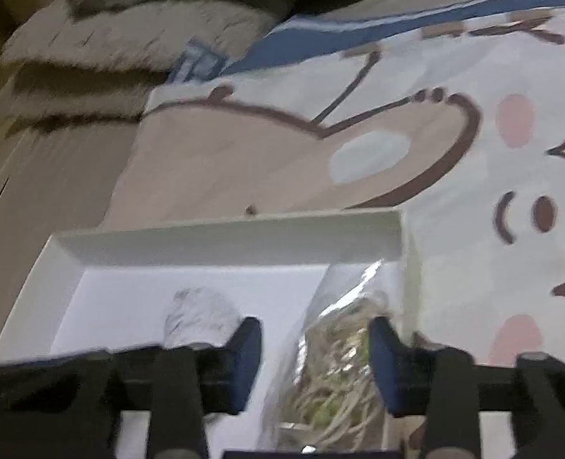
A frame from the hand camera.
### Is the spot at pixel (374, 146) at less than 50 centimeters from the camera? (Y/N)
Y

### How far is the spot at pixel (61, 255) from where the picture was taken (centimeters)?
The depth of the spot at pixel (61, 255) is 40.0 centimeters.

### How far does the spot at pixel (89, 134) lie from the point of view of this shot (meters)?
From where the picture was taken, the spot at pixel (89, 134) is about 0.647 meters away.

